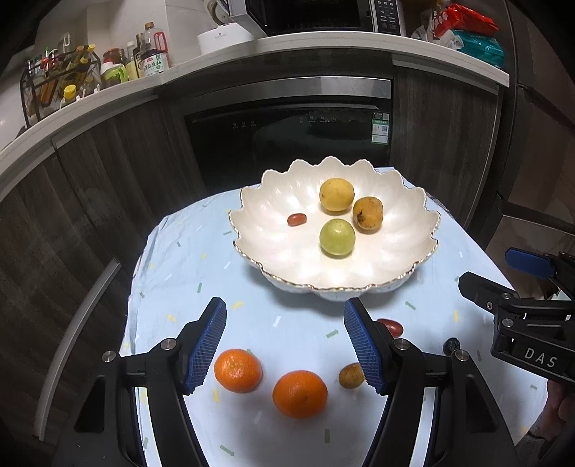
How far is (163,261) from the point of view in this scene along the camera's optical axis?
0.324m

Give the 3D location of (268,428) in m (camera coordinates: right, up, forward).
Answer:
(-0.014, -0.170, 0.153)

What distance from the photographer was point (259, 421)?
0.520 ft

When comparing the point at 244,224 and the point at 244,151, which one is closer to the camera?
the point at 244,224

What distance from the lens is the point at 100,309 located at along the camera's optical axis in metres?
0.385

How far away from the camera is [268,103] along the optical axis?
0.479 meters

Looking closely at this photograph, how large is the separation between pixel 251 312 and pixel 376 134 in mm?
495

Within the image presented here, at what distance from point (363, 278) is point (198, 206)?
354mm

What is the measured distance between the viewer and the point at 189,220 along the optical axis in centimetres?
40.0

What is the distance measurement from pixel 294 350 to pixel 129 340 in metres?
0.214

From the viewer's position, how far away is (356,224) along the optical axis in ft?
1.087

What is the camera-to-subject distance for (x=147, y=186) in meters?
0.520

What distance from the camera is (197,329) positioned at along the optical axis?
0.085m

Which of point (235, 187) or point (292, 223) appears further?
point (235, 187)

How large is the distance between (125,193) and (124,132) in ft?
0.530

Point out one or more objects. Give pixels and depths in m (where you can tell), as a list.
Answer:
- counter (108, 97)
- table (173, 266): 0.316 m
- small tan fruit (351, 375): 0.166 m
- built-in oven (288, 137): 0.537 m
- brown fruit (367, 213): 0.295 m
- yellow fruit (337, 194): 0.323 m

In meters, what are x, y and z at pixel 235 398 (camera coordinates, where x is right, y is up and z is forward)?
(-0.048, -0.152, 0.177)

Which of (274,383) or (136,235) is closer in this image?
(274,383)
